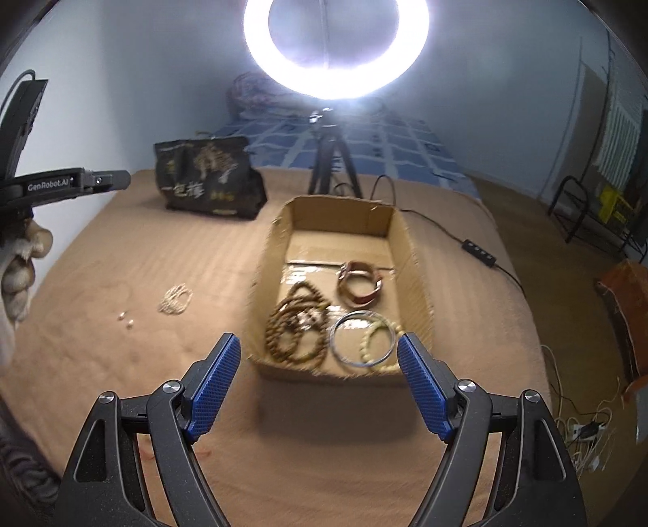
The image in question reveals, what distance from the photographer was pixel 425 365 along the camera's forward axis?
3.31 inches

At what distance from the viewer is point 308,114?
3.185ft

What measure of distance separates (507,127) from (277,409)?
6.304ft

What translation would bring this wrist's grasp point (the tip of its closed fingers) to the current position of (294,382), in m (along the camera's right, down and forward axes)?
(-0.027, 0.079, 0.108)

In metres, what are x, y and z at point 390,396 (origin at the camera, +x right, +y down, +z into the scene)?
(0.074, 0.132, 0.228)

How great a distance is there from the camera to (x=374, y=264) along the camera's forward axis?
0.35m

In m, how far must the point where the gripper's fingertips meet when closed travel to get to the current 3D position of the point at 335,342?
0.14

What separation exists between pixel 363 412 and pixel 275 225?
0.25 m

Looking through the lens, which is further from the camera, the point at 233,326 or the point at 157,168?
the point at 157,168

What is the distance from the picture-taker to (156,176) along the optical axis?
0.41 m

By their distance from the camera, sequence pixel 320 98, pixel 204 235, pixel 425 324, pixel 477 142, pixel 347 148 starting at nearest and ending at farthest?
1. pixel 425 324
2. pixel 320 98
3. pixel 347 148
4. pixel 204 235
5. pixel 477 142

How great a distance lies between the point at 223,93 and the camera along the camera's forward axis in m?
0.89

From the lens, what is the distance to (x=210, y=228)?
1.345 ft

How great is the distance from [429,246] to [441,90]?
4.521 feet

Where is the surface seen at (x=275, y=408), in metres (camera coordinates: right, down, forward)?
(-0.043, 0.139, 0.218)

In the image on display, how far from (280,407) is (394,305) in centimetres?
18.2

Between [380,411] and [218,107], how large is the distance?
1225 mm

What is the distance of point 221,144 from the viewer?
0.35 m

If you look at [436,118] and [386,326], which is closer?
[386,326]

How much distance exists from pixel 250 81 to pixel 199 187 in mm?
824

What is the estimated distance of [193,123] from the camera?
0.77 meters

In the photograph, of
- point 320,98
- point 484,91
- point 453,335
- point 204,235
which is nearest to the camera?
point 453,335

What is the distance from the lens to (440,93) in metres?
1.10

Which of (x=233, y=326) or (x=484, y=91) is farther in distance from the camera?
(x=484, y=91)

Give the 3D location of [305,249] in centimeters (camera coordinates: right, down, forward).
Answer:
(-2.0, -3.0, 36.6)

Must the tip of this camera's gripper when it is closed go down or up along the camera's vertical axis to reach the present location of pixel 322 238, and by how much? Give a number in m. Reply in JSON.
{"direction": "up", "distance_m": 0.085}

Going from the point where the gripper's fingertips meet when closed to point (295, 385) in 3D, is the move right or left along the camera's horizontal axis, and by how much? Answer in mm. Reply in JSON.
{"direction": "left", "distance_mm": 26}
